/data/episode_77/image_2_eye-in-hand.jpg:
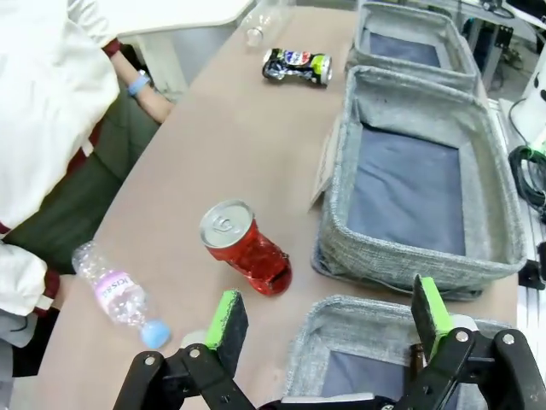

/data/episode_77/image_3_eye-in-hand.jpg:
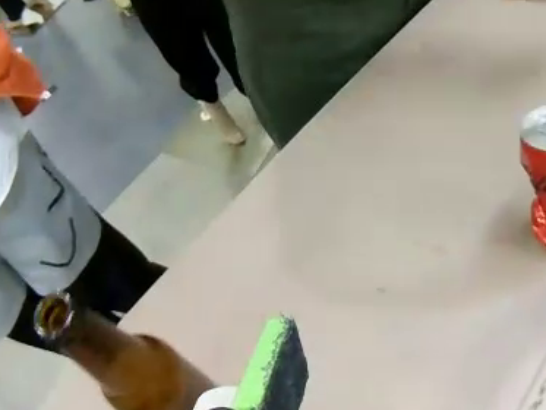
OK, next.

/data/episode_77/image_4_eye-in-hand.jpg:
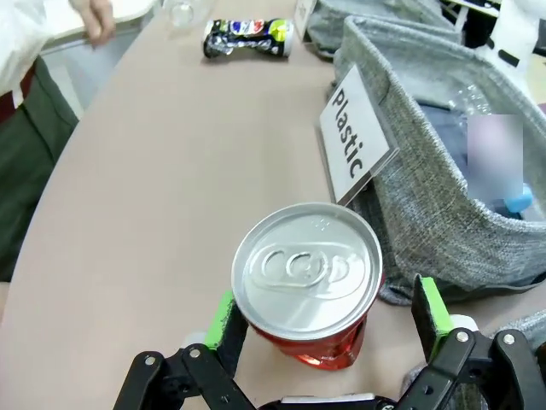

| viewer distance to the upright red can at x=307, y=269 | 3.9 in |
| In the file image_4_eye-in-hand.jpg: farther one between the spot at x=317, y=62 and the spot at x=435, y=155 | the spot at x=317, y=62 |
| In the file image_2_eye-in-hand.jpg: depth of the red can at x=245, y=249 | 10.3 in |
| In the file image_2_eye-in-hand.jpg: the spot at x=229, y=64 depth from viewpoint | 23.7 in |
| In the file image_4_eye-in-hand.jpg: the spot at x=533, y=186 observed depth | 10.4 in |
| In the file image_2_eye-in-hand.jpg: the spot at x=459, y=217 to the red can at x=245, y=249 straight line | 11.5 in |
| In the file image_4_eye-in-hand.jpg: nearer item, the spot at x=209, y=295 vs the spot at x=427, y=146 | the spot at x=427, y=146 |
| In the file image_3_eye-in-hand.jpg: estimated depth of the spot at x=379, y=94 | 21.0 in |
